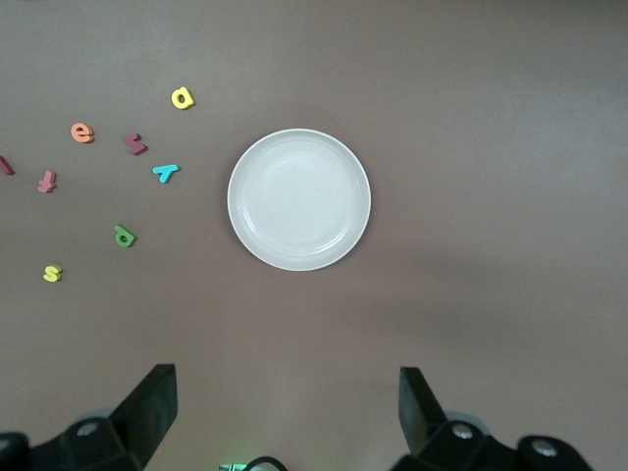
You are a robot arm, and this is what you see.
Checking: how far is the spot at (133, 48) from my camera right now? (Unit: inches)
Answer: Around 19.9 inches
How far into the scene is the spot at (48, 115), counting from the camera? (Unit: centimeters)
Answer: Around 52.4 centimeters
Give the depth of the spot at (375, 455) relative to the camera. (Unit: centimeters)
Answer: Around 65.2 centimeters
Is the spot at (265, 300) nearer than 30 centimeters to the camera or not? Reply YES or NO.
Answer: NO
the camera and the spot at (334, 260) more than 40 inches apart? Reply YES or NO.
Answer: NO
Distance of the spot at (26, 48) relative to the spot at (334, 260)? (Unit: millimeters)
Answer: Around 506 millimeters
